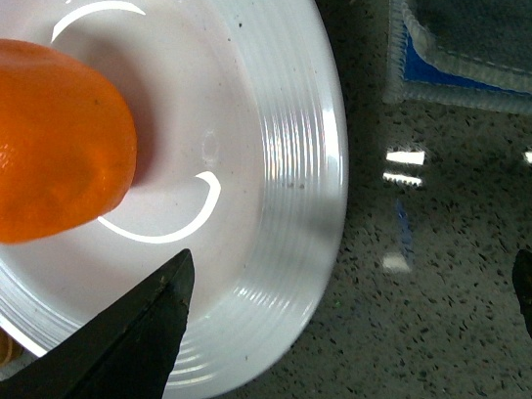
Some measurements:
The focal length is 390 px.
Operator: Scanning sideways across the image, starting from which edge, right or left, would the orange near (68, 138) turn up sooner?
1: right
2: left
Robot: 2
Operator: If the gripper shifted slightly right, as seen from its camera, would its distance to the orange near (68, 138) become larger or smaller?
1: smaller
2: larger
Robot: 2
